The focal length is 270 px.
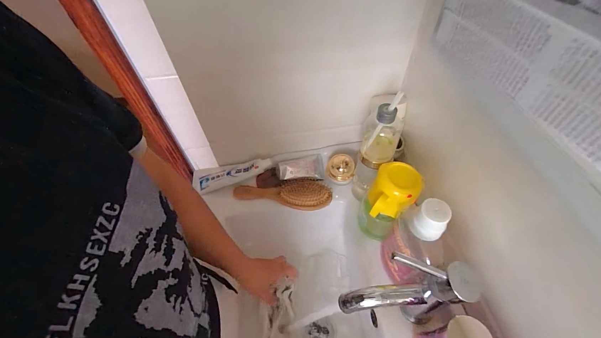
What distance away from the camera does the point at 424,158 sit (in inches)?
20.43

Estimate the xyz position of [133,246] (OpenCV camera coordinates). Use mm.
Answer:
(-128, 60, 204)

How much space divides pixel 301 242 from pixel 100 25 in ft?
2.299

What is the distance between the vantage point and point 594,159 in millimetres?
122

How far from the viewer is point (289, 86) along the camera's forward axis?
512mm

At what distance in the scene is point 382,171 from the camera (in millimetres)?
433

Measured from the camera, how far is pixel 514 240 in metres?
0.354

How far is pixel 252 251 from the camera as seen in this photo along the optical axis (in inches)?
24.21

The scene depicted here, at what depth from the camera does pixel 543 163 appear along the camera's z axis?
0.145m

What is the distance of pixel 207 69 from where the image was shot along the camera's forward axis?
1.537ft

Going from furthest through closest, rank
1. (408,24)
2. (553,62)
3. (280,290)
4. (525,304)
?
(280,290) → (408,24) → (525,304) → (553,62)

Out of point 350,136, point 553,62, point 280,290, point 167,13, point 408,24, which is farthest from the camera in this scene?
point 350,136

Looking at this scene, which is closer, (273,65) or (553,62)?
(553,62)

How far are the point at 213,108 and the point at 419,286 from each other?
463 millimetres

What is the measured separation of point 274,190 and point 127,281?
415mm

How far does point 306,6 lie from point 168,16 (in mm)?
205

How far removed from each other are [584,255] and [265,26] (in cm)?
51.6

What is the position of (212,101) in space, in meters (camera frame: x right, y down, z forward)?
(-0.170, -0.129, 0.512)

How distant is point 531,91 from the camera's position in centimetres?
14.1

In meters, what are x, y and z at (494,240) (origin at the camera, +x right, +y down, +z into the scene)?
(0.270, 0.100, 0.370)

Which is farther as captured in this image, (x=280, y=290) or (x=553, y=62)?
(x=280, y=290)

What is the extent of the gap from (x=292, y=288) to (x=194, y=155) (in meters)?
0.683
